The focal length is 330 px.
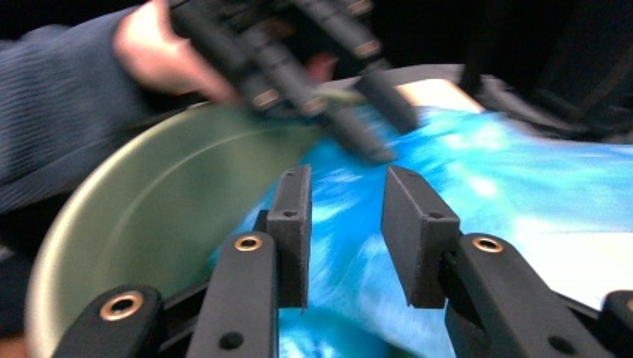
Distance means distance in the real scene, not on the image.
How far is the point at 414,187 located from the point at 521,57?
1730mm

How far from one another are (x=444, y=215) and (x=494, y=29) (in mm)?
1534

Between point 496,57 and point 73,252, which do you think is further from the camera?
point 496,57

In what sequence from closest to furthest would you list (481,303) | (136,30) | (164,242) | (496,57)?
(481,303), (136,30), (164,242), (496,57)

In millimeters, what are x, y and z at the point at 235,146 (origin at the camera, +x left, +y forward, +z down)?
(62, 249, -24)

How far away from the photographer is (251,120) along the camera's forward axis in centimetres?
24.3

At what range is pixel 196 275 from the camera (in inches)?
10.64

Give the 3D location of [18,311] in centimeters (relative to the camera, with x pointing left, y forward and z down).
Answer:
(35.4, 38.5, 15.8)

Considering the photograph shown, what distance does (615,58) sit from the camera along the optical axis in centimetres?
116.6

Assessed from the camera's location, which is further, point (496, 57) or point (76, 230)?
point (496, 57)

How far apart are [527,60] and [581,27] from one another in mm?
232

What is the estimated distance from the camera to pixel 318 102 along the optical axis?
15.5 cm

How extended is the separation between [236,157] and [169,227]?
0.071 metres

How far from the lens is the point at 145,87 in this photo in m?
0.228

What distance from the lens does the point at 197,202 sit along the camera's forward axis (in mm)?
250

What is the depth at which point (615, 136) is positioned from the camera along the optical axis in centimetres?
140.3

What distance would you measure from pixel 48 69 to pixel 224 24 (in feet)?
0.541

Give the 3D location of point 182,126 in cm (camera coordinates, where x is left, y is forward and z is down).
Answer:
(9.1, 22.0, -3.6)

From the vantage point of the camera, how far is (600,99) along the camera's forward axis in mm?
1245

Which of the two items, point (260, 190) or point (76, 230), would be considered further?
point (260, 190)

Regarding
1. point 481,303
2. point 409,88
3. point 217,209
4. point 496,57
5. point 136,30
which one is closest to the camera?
point 481,303

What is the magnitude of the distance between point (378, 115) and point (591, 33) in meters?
1.519

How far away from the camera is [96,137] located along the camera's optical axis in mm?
241
